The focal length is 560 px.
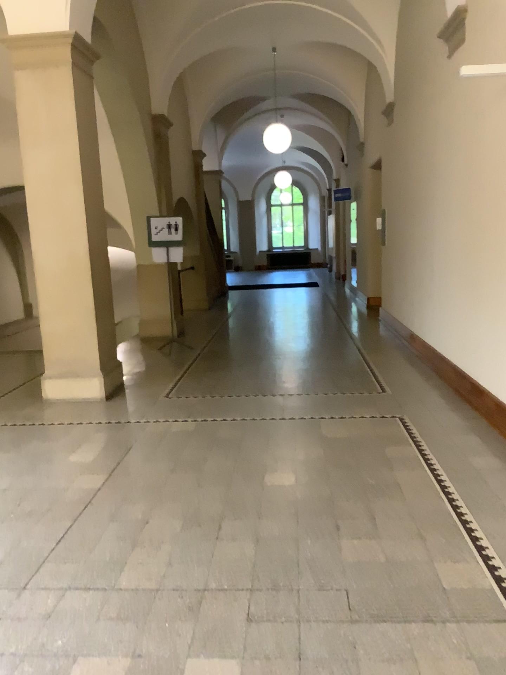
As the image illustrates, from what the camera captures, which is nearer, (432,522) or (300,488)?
(432,522)

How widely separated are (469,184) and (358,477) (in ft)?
8.82

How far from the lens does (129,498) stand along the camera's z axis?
327 cm

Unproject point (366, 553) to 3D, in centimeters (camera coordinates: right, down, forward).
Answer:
(53, 103, 261)

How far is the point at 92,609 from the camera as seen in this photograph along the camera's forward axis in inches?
90.1

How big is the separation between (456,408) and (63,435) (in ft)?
10.2

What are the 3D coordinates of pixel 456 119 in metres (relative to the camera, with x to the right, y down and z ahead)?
(1.77, -1.84, 4.91)

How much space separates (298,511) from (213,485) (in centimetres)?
61

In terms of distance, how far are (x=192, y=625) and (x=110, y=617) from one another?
337mm

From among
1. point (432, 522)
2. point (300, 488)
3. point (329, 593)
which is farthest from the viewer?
point (300, 488)

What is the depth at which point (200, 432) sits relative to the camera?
4.36 meters

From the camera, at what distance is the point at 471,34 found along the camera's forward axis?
4.38 m

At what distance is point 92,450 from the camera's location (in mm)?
4035

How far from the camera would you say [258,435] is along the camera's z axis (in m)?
4.24

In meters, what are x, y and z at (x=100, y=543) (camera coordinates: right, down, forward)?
(-0.75, 1.05, 2.79)

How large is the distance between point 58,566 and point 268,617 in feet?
3.40

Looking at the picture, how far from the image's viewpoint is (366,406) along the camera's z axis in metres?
4.72

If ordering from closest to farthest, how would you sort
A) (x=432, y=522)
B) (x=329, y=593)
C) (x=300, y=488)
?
(x=329, y=593) < (x=432, y=522) < (x=300, y=488)

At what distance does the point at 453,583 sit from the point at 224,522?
115cm

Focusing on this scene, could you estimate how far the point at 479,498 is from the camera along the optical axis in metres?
3.04

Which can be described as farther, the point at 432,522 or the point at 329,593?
the point at 432,522

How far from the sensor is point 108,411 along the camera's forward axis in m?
5.00
